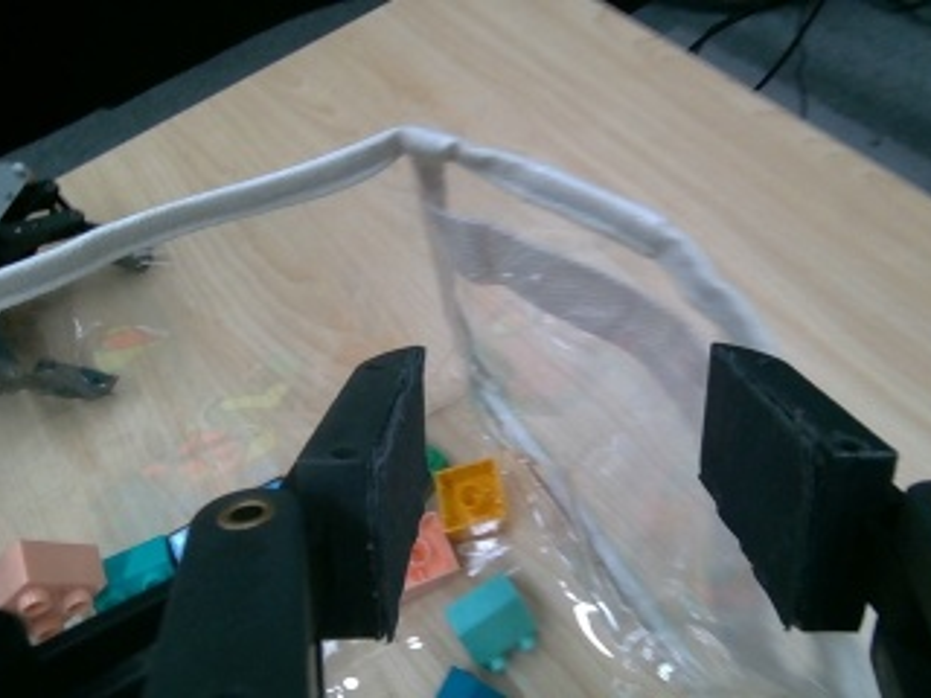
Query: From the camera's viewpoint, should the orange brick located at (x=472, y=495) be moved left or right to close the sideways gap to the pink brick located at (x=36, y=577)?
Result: Left.
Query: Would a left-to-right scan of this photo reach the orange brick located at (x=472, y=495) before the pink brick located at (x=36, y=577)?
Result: No.
